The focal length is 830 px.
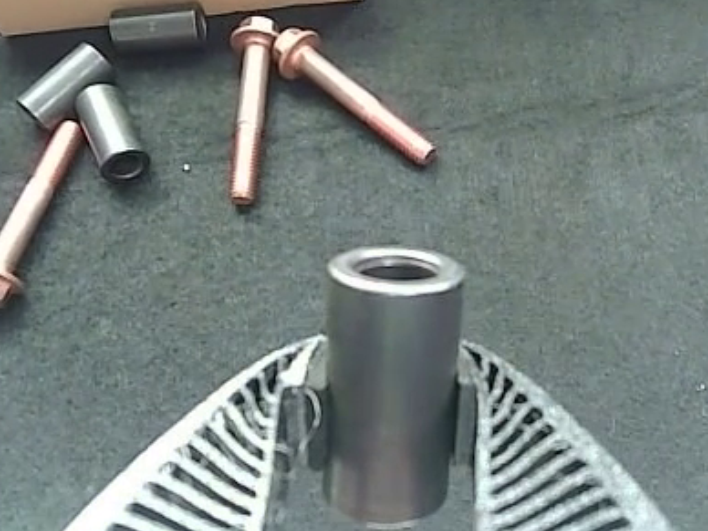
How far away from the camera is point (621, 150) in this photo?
0.969ft

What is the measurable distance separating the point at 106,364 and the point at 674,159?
8.33 inches

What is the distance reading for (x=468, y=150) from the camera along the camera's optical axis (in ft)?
1.007

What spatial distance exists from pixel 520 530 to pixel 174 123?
27.5cm

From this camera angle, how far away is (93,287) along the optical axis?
308 mm

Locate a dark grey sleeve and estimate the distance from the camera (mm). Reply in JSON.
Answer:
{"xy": [393, 380], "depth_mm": 118}

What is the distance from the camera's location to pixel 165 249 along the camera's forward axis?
31.0 cm

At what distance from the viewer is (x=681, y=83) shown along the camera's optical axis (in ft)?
0.998

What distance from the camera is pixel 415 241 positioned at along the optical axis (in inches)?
11.53

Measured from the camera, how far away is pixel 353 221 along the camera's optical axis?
0.301 meters

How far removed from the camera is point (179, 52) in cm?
35.2

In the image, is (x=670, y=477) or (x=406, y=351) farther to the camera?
(x=670, y=477)

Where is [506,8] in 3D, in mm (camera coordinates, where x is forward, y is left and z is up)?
(335, -63, 106)

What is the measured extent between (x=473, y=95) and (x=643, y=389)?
0.425ft

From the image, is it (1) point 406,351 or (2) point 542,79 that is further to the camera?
(2) point 542,79

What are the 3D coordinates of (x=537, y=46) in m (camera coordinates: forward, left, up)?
(0.323, -0.073, 0.087)

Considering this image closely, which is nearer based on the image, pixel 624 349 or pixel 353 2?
pixel 624 349

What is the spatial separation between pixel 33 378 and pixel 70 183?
3.15 inches
